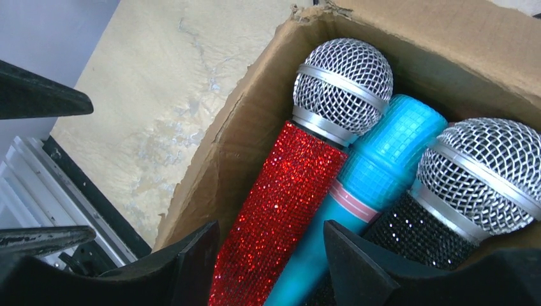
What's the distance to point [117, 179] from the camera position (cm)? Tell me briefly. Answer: Point [117, 179] has a depth from the camera of 34.5 centimetres.
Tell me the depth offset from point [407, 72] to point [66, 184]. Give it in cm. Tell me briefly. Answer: Behind point [407, 72], at a greater camera distance, sits point [66, 184], by 23.6 centimetres.
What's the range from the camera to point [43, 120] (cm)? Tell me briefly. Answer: Along the camera's viewing axis, point [43, 120] is 40.2 centimetres out.
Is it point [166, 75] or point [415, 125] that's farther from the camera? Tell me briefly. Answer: Of the pair point [166, 75] and point [415, 125], the one farther out is point [166, 75].
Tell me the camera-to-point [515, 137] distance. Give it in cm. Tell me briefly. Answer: In camera coordinates, point [515, 137] has a depth of 10.6 centimetres.
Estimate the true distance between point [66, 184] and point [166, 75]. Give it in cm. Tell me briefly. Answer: A string stretched from point [66, 184] to point [166, 75] would measure 21.8 centimetres.
